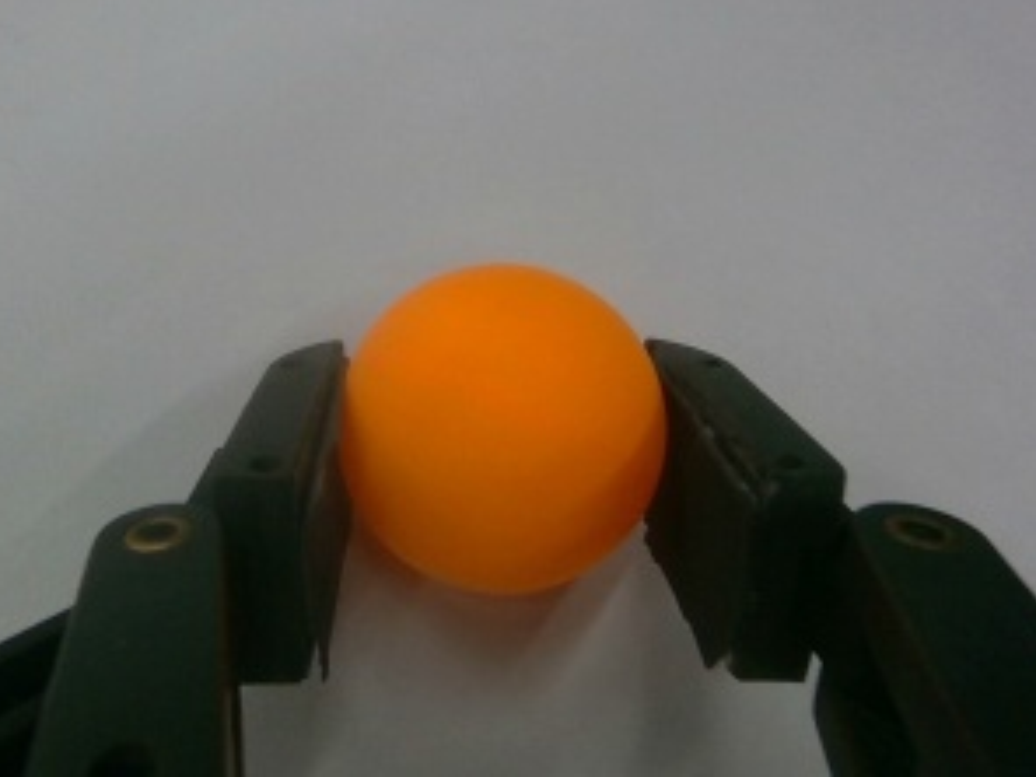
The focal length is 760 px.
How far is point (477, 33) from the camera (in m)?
0.17
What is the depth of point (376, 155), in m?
0.15
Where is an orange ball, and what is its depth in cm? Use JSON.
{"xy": [505, 414], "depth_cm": 6.7}
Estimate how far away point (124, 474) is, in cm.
10.8
